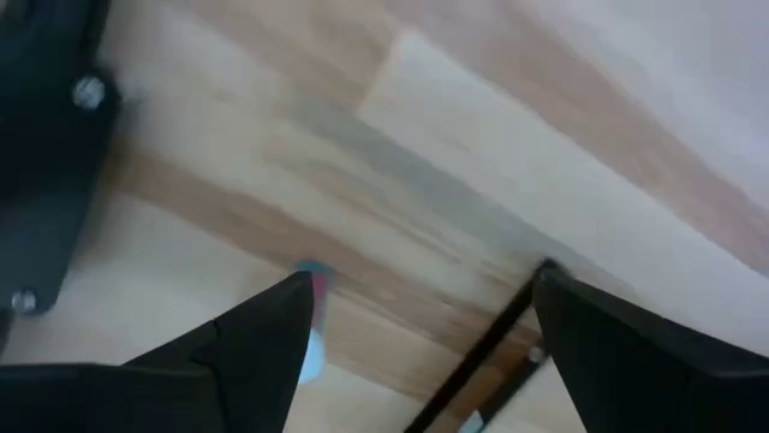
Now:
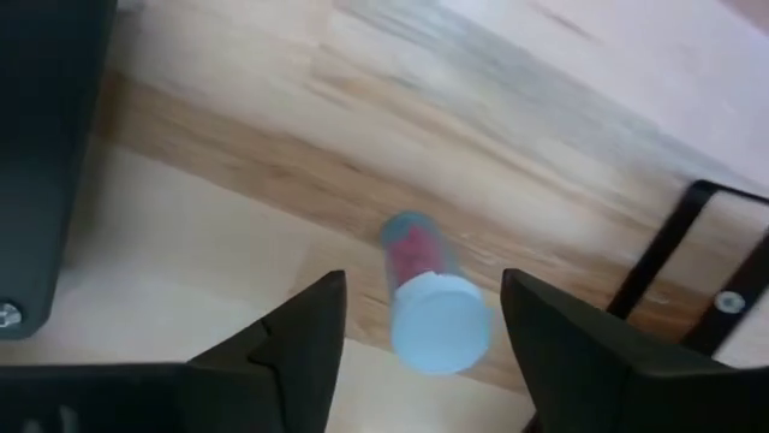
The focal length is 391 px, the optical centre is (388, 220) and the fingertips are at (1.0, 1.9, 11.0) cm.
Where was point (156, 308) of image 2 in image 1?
[134, 301]
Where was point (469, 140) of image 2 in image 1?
[374, 211]
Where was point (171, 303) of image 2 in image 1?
[145, 299]
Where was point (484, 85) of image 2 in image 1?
[385, 175]
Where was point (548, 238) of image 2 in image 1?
[434, 287]
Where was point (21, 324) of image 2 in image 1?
[35, 308]
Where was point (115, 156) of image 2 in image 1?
[117, 198]
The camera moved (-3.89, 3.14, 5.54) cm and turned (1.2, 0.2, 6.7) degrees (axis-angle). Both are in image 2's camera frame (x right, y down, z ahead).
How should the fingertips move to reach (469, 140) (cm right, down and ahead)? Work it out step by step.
Same point in image 1: (374, 211)
Lens distortion: small
With the camera's turn undone = (374, 211) rotated by (-1.2, -0.2, -6.7) degrees = (372, 221)
Shift in x = 372 − 469 = -97 px
Pixels from centre = 372 − 388 = -16 px
Depth = (focal length × move right − pixels from centre × move ahead) / shift = (391 × (-3.89) − (-16) × 5.54) / (-97) = (-1520.99 − (-88.64)) / (-97) = -1432.35 / (-97) = 14.8 cm
Right of the camera = (x − centre x) × depth / focal length = (469 − 388) × 14.8 / 391 = 3.1 cm
Down from the camera = (y − centre y) × depth / focal length = (140 − 220) × 14.8 / 391 = -3.0 cm
Offset = (right, down, depth) − fingertips = (3.1, -3.0, 14.8) − (1.0, 1.9, 11.0) = (2.1, -4.9, 3.8) cm
Between the fingers? no
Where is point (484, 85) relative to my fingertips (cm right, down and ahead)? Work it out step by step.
Same point in image 1: (385, 175)
Lens distortion: small
With the camera's turn undone = (385, 175) rotated by (-1.2, -0.2, -6.7) degrees = (379, 184)
Shift in x = 379 − 484 = -105 px
Pixels from centre = 379 − 388 = -9 px
Depth = (focal length × move right − pixels from centre × move ahead) / shift = (391 × (-3.89) − (-9) × 5.54) / (-105) = (-1520.99 − (-49.86)) / (-105) = -1471.13 / (-105) = 14.0 cm
Right of the camera = (x − centre x) × depth / focal length = (484 − 388) × 14.0 / 391 = 3.4 cm
Down from the camera = (y − centre y) × depth / focal length = (85 − 220) × 14.0 / 391 = -4.8 cm
Offset = (right, down, depth) − fingertips = (3.4, -4.8, 14.0) − (1.0, 1.9, 11.0) = (2.4, -6.7, 3.0) cm
Between the fingers? no
